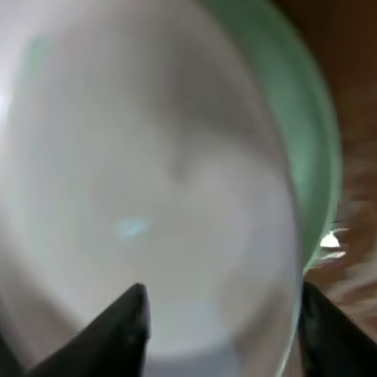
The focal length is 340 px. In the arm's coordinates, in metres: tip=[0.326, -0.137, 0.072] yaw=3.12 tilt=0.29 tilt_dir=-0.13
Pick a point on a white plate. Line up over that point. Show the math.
White plate: pixel (126, 179)
Going straight down, the gripper lands at: (266, 193)
Error right in the image ≈ -0.077 m
Error up in the image ≈ 0.000 m
Image right, in the arm's axes = (cos(yaw), sin(yaw)) = (cos(3.12), sin(3.12)) = (-1.000, 0.022)
Image up, in the arm's axes = (-sin(yaw), cos(yaw)) = (-0.022, -1.000)
Move = error right * image right + error up * image up = -0.077 * (-1.000, 0.022) + 0.000 * (-0.022, -1.000) = (0.077, -0.002) m
Goal = tip + move = (0.326, -0.137) + (0.077, -0.002) = (0.403, -0.139) m
Distance to move = sqrt(0.077^2 + (-0.002)^2) = 0.077 m
Lined up to begin with (within 0.02 m)? 0.077 >= 0.02, so no
